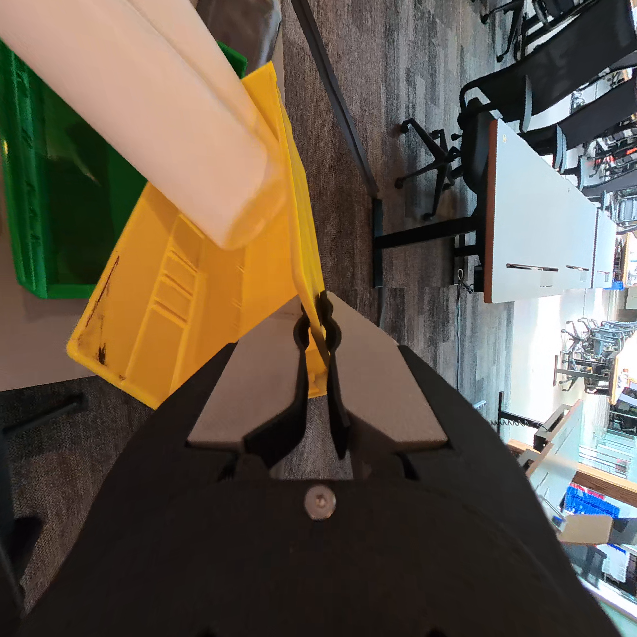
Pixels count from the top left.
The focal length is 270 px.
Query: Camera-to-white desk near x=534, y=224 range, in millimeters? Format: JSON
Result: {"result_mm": 1437}
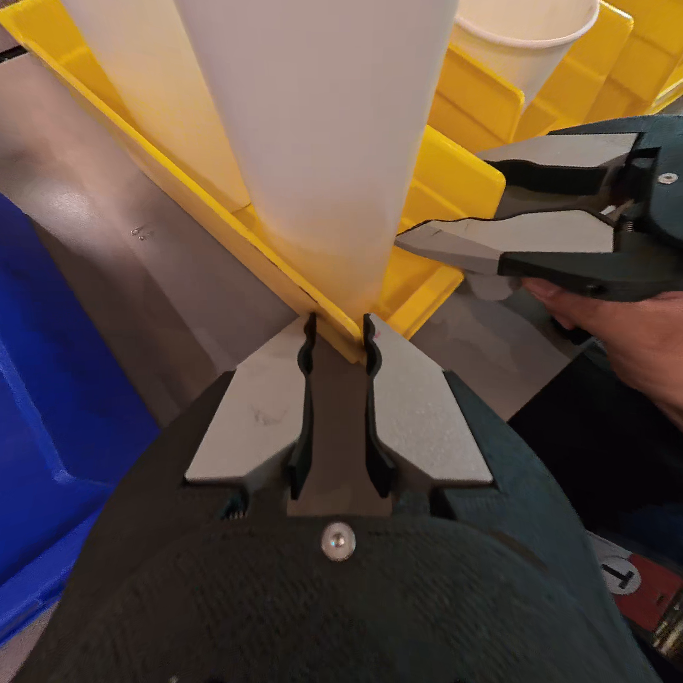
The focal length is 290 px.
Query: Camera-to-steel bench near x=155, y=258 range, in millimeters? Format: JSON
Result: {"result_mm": 234}
